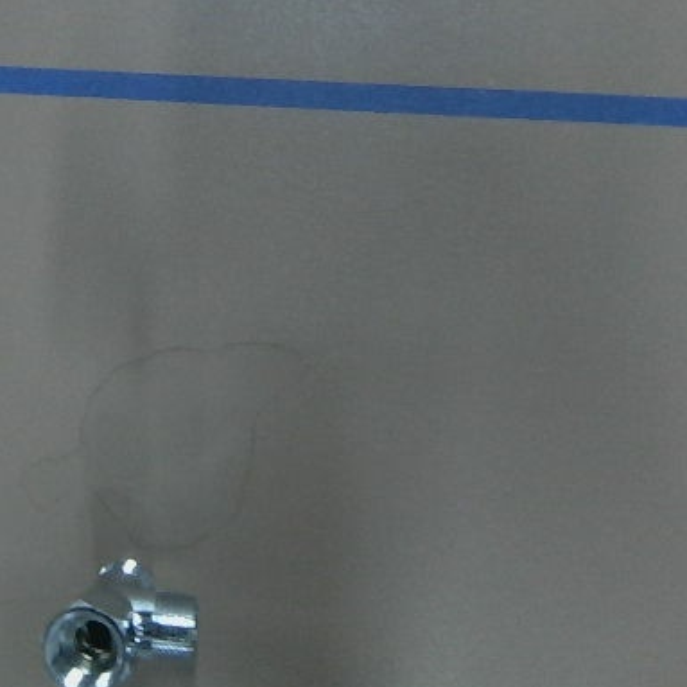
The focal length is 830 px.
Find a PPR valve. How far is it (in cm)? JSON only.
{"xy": [126, 623], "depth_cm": 24.5}
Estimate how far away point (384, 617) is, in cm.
28.2
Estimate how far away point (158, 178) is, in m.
0.299
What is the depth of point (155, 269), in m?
0.297
